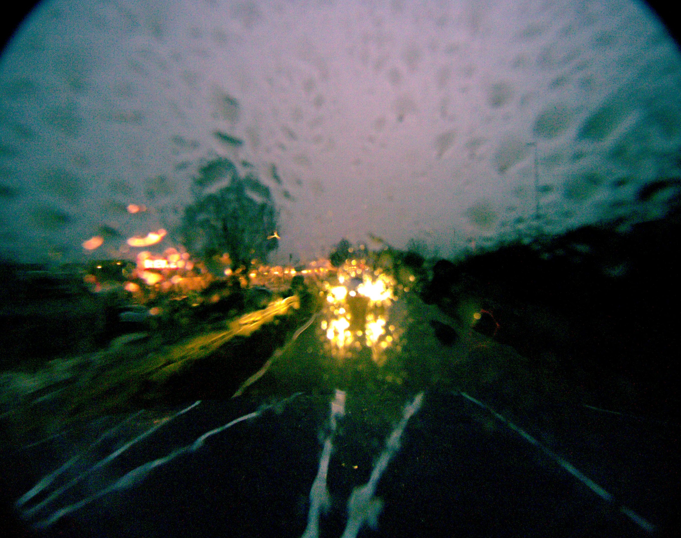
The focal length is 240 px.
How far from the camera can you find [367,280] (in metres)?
11.9

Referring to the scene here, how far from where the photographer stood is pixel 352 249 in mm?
34499

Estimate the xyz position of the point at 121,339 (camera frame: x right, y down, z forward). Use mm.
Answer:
(-13051, 3999, 14165)

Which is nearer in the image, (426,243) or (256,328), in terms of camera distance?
(256,328)

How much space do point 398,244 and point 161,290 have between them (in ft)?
181

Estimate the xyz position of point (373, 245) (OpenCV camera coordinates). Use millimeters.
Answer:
(6125, -5091, 46724)

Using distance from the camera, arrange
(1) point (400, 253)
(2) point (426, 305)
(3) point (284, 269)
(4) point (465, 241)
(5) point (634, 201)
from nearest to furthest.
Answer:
(5) point (634, 201)
(2) point (426, 305)
(4) point (465, 241)
(1) point (400, 253)
(3) point (284, 269)

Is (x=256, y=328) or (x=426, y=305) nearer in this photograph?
(x=256, y=328)

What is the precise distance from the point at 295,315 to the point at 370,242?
38023 millimetres

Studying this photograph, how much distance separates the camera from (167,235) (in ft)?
32.4

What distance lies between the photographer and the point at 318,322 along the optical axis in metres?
7.83

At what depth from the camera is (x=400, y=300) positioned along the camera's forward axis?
12.4m

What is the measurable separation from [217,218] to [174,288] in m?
38.3

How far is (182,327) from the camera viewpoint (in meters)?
16.9

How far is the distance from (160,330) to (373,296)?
1507 centimetres

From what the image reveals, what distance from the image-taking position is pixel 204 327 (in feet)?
51.9

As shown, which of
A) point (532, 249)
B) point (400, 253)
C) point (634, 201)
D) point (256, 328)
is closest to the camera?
point (634, 201)

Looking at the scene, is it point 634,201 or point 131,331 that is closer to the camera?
point 634,201

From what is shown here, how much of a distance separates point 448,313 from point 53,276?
43.4m

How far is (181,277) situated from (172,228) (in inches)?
1537

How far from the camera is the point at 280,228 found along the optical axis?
10.7 meters

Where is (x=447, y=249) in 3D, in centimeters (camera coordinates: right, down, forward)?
(1853, -398, 4214)

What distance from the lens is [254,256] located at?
9.98 meters
